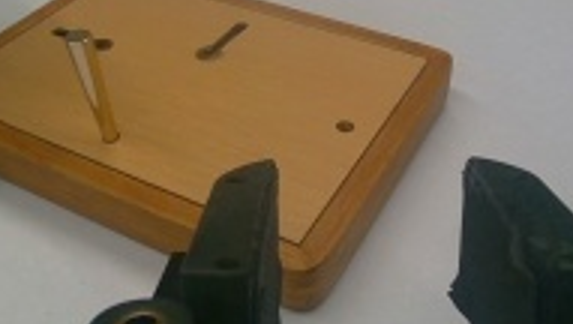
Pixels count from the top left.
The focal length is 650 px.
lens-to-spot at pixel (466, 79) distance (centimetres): 27.6
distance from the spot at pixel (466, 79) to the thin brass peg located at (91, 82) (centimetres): 15.3
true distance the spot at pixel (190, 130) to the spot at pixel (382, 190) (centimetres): 6.9
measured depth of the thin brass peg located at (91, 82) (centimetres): 21.5
